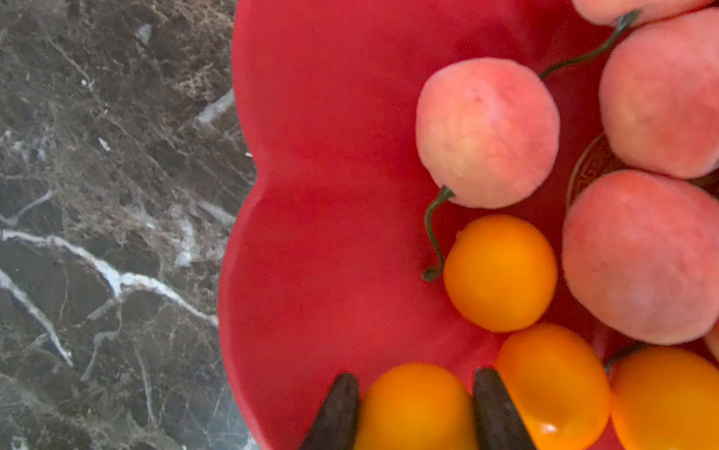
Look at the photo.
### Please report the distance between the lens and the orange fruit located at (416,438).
Maybe 0.083 m.

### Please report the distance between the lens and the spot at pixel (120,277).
Maybe 0.190 m.

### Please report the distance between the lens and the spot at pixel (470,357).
Maybe 0.126 m.

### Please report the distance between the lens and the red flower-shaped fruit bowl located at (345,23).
Maybe 0.100 m.

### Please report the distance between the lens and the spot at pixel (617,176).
Maybe 0.086 m.

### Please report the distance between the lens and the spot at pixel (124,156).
Maybe 0.182 m.

